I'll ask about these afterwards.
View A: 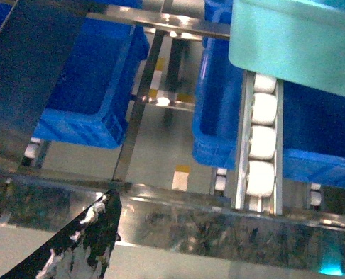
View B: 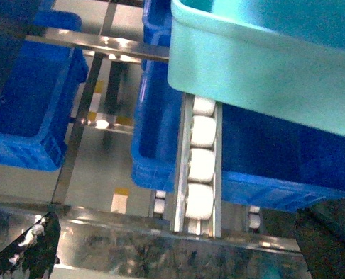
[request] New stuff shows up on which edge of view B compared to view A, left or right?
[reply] Right.
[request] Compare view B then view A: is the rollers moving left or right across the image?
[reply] Right.
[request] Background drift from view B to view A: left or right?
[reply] Right.
